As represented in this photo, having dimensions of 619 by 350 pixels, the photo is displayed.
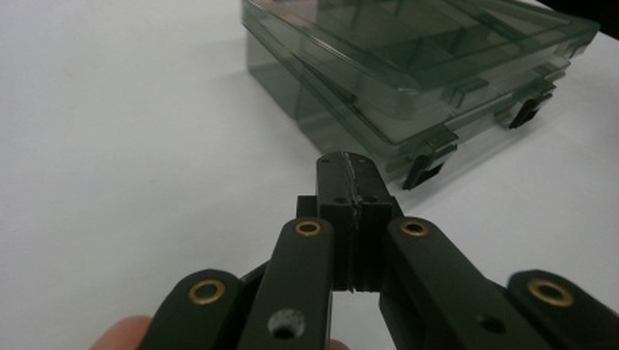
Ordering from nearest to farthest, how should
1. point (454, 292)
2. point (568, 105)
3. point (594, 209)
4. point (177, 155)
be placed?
1. point (454, 292)
2. point (177, 155)
3. point (594, 209)
4. point (568, 105)

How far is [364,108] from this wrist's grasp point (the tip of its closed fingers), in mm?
52

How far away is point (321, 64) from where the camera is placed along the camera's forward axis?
158 mm

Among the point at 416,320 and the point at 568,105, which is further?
the point at 568,105

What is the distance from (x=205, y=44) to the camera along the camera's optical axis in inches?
9.45

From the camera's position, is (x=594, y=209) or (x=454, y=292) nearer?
(x=454, y=292)

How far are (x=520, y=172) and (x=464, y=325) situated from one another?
202mm

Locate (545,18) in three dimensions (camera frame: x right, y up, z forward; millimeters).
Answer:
(176, 117, 234)

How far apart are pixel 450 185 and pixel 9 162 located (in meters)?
0.232

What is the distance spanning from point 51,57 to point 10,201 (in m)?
0.113

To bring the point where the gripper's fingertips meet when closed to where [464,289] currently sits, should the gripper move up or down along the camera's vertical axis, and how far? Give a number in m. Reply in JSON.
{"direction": "down", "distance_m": 0.018}

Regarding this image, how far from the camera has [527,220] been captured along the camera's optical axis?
18.4 cm

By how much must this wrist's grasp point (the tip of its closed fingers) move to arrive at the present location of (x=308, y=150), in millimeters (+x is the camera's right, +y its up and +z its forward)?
(-10, 16, 76)

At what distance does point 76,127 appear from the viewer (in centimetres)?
17.0

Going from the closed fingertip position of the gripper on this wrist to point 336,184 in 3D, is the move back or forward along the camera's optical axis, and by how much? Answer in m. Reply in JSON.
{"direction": "back", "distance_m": 0.024}

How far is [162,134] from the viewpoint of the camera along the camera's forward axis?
0.177 metres

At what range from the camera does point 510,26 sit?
251mm

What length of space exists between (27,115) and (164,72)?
7.8 cm

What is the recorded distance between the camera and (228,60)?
0.232 metres

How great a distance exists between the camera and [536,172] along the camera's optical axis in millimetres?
213

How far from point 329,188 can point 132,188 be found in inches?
4.44

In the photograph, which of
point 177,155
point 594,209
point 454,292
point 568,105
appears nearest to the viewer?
point 454,292

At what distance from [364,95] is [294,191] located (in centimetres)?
6.0

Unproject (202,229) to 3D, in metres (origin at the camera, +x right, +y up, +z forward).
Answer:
(-0.049, -0.025, 0.145)

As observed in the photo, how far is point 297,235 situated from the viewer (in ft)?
0.229

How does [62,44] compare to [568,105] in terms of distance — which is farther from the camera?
[568,105]

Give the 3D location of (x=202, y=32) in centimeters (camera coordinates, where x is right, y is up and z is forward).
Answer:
(-8.5, 11.3, 25.0)
